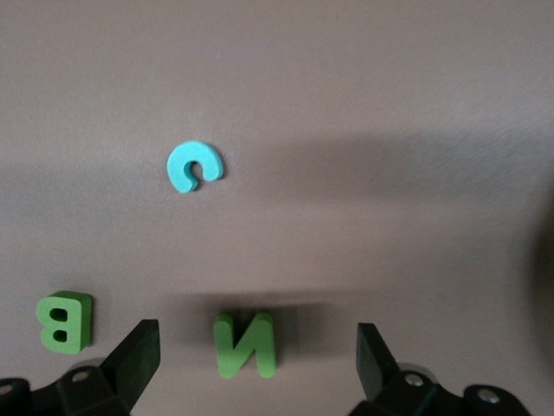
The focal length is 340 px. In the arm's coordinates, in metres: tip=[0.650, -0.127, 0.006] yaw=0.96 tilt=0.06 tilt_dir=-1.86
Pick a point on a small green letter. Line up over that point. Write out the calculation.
Small green letter: pixel (64, 312)
Where the gripper would land: (259, 336)
Gap right in the picture: about -0.106 m
Gap up in the picture: about 0.008 m
Picture right, in the arm's axes = (cos(yaw), sin(yaw)) = (cos(0.96), sin(0.96)) = (0.574, 0.819)
Picture up, in the arm's axes = (-sin(yaw), cos(yaw)) = (-0.819, 0.574)
Move = gap right * picture right + gap up * picture up = -0.106 * (0.574, 0.819) + 0.008 * (-0.819, 0.574) = (-0.067, -0.082) m
Target = tip + move = (0.650, -0.127) + (-0.067, -0.082) = (0.583, -0.209) m
Distance to move = sqrt((-0.067)^2 + (-0.082)^2) = 0.106 m
Lined up before moving (within 0.02 m)? 0.106 >= 0.02, so no
